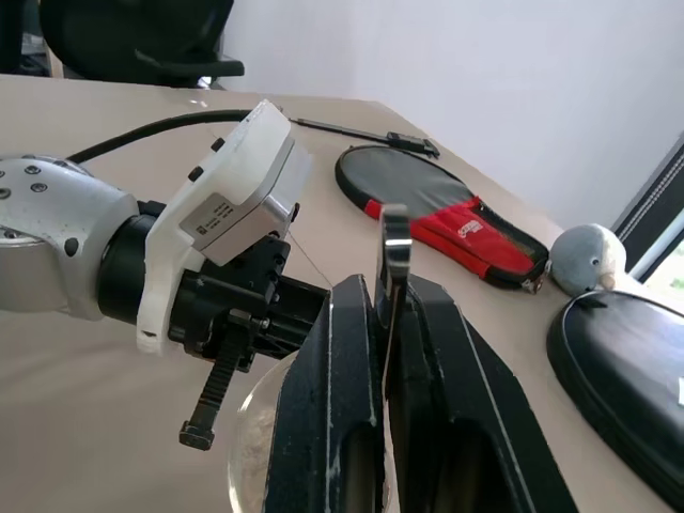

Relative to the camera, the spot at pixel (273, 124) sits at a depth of 136 mm.
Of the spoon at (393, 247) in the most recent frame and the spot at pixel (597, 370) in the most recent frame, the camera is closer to the spoon at (393, 247) in the most recent frame.
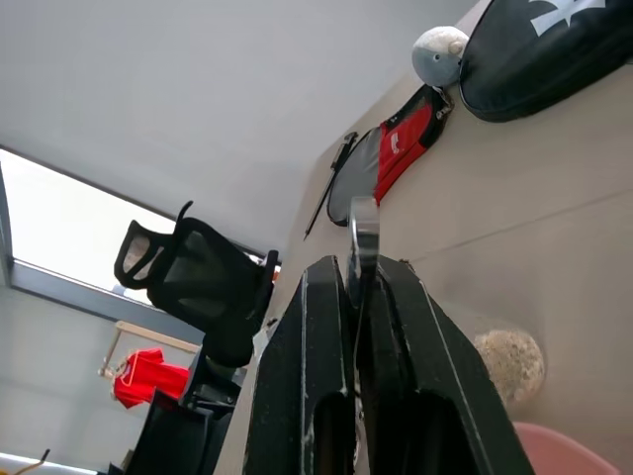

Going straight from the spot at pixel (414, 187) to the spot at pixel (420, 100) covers 123 mm.
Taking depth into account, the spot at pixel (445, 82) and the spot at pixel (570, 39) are 193 mm apart.
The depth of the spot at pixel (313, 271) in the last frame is 83 mm.
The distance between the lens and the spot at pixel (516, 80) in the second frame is 339 mm.
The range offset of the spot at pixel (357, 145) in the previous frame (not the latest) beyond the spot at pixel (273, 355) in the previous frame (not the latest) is 394 mm.
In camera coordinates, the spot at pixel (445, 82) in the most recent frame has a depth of 480 mm.
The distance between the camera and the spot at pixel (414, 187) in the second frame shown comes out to 475 mm.
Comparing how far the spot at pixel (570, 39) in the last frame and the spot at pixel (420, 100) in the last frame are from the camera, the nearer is the spot at pixel (570, 39) in the last frame.
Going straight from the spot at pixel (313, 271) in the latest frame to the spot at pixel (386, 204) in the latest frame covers 457 mm.
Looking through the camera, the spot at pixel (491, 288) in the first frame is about 404 mm away.
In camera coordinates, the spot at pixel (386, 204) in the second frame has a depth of 526 mm.
